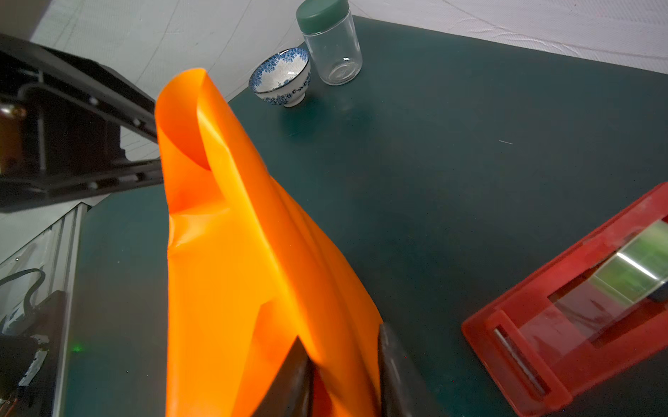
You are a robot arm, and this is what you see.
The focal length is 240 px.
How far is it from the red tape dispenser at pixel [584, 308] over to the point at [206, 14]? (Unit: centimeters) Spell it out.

Sixty-eight centimetres.

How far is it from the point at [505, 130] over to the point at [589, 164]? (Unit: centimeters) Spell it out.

Eight centimetres.

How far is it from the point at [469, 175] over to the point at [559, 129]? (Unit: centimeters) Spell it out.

Eleven centimetres.

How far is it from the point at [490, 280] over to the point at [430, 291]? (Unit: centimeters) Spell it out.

Five centimetres.

